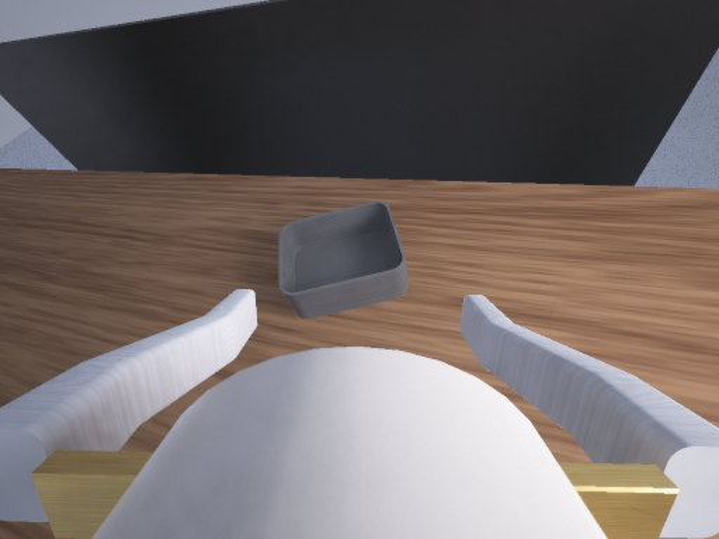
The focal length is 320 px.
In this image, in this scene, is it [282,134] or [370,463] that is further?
[282,134]

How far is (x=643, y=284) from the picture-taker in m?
0.279

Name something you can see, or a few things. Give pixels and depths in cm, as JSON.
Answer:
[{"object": "tray", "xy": [341, 257], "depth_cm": 35.5}]

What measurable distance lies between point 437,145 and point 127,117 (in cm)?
89.9

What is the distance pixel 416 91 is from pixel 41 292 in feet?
2.326

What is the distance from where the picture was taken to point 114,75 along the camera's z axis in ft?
2.767

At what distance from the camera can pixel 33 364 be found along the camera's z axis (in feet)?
1.136

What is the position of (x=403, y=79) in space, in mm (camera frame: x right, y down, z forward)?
(90, -388, 662)

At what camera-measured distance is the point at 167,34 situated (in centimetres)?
71.8

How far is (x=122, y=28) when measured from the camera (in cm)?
73.5

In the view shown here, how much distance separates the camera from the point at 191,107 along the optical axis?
860 mm

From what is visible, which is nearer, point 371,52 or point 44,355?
point 44,355

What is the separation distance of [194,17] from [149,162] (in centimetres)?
57.4

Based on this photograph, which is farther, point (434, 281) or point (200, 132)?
point (200, 132)

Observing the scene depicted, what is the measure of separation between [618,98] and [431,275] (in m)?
0.576

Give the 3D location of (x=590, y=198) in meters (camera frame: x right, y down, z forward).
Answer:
(0.246, -0.076, 0.346)

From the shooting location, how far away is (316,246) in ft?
1.219

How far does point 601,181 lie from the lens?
72.4cm
